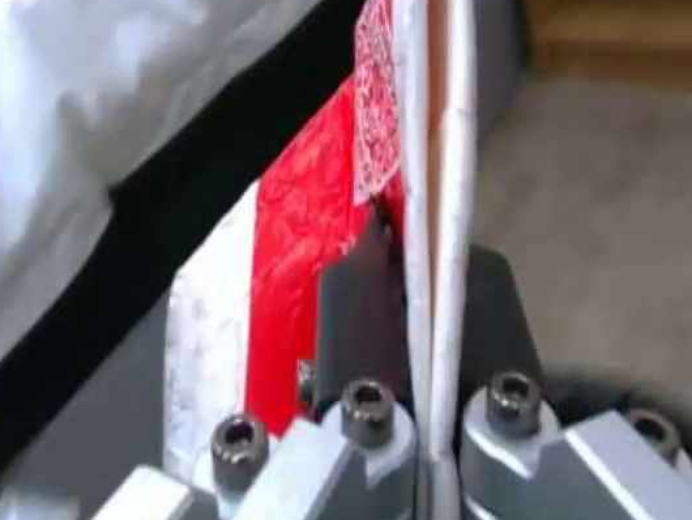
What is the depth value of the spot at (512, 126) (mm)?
1078 mm.
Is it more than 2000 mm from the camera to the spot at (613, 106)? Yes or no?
No.
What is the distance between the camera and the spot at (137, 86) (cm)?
65.1 cm.
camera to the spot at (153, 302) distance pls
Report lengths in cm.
77.3 cm.
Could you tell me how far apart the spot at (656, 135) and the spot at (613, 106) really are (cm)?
9.7 cm.
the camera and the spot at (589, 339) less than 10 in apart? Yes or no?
No.
